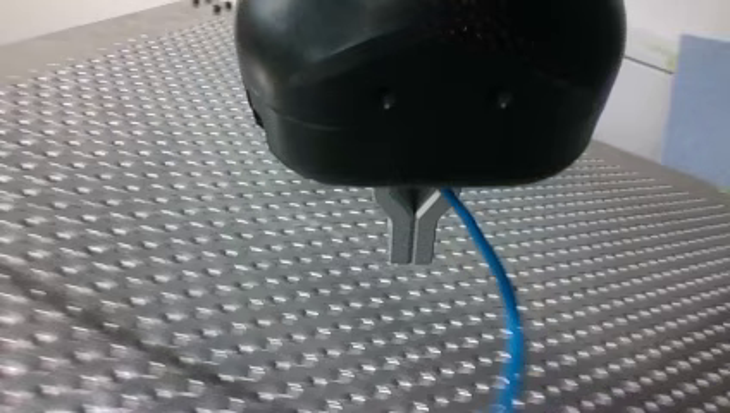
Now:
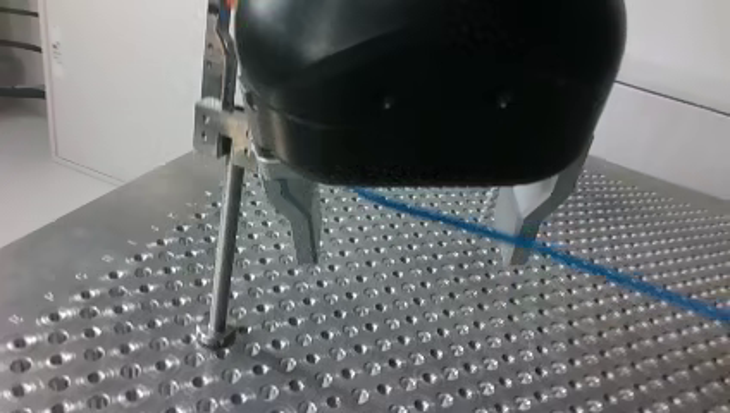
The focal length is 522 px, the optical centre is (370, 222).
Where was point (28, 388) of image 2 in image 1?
out of view
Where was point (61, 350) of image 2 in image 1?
out of view
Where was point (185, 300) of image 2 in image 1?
out of view
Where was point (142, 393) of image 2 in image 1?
out of view
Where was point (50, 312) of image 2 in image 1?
out of view
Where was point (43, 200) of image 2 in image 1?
out of view
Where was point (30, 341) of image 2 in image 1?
out of view
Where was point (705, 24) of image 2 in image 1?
out of view
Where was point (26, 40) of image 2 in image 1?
out of view
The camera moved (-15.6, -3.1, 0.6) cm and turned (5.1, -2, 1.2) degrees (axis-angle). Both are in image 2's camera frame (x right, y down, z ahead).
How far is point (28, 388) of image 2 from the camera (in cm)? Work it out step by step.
Match in image 1: out of view, so can't triangulate
Estimated depth ~ 22.3 cm
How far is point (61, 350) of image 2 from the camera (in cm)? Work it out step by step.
Match in image 1: out of view, so can't triangulate
Estimated depth ~ 24.3 cm
